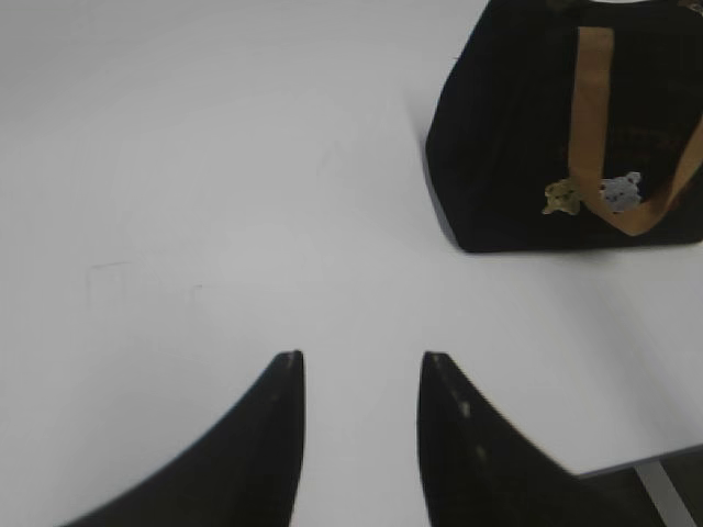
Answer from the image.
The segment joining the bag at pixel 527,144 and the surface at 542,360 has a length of 126 millimetres.
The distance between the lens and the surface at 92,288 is 319 millimetres.
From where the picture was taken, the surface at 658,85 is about 297 millimetres away.
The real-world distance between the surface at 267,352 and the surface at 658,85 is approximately 260 millimetres.
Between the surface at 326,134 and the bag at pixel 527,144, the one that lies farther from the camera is the surface at 326,134.
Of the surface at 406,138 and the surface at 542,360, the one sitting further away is the surface at 406,138.
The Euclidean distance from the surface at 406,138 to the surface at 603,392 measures 233 millimetres.
